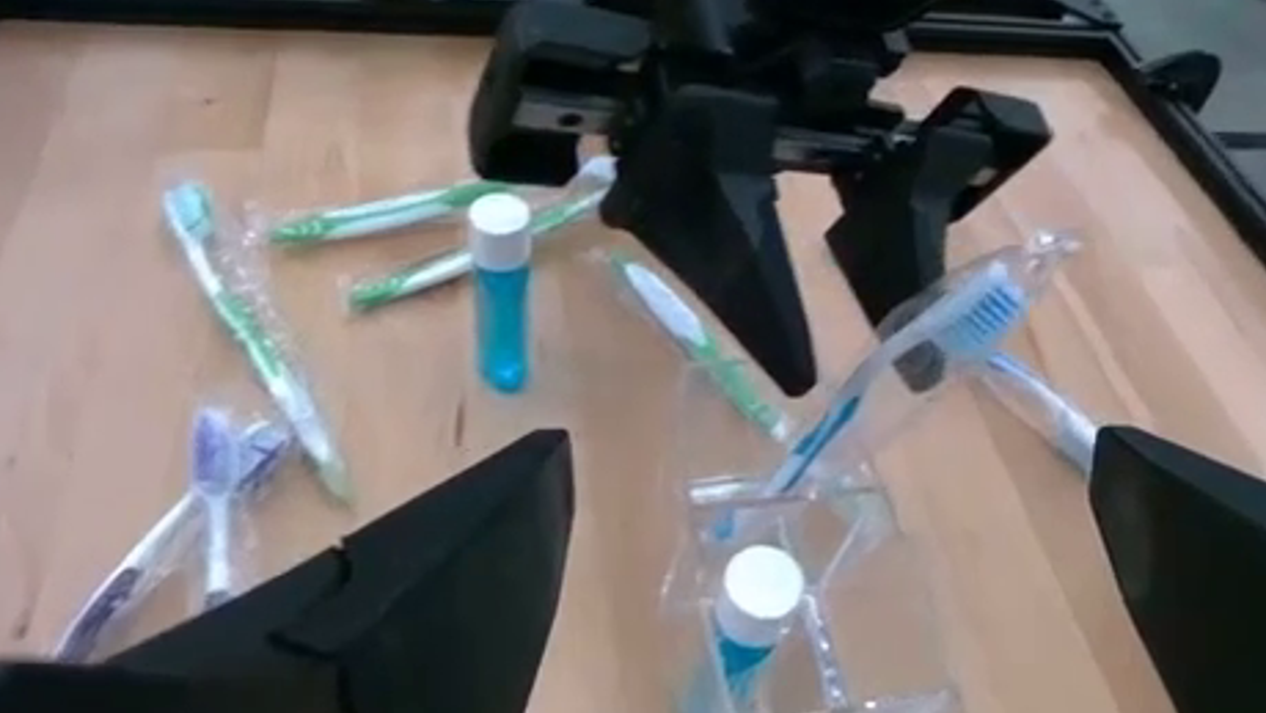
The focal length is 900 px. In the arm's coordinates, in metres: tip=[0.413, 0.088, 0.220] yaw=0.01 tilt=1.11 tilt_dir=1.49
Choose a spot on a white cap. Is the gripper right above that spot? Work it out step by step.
White cap: pixel (758, 612)
Going straight down, the gripper lands: below the picture
Offset right in the picture: about 0.013 m
Offset up in the picture: about 0.046 m
Picture right, in the arm's axes = (cos(yaw), sin(yaw)) = (cos(0.01), sin(0.01)) = (1.000, 0.010)
Picture up, in the arm's axes = (-sin(yaw), cos(yaw)) = (-0.010, 1.000)
Move = offset right * picture right + offset up * picture up = 0.013 * (1.000, 0.010) + 0.046 * (-0.010, 1.000) = (0.013, 0.046) m
New position = tip + move = (0.413, 0.088) + (0.013, 0.046) = (0.426, 0.134) m
Length of the move = sqrt(0.013^2 + 0.046^2) = 0.048 m
Lined up (within 0.02 m)? 0.048 >= 0.02, so no
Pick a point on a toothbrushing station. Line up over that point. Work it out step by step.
Toothbrushing station: pixel (780, 706)
Going straight down, the gripper lands: below the picture
Offset right in the picture: about 0.039 m
Offset up in the picture: about 0.055 m
Picture right, in the arm's axes = (cos(yaw), sin(yaw)) = (cos(0.01), sin(0.01)) = (1.000, 0.010)
Picture up, in the arm's axes = (-sin(yaw), cos(yaw)) = (-0.010, 1.000)
Move = offset right * picture right + offset up * picture up = 0.039 * (1.000, 0.010) + 0.055 * (-0.010, 1.000) = (0.038, 0.055) m
New position = tip + move = (0.413, 0.088) + (0.038, 0.055) = (0.451, 0.143) m
Length of the move = sqrt(0.038^2 + 0.055^2) = 0.067 m
Lined up before the move (within 0.02 m)? 0.067 >= 0.02, so no
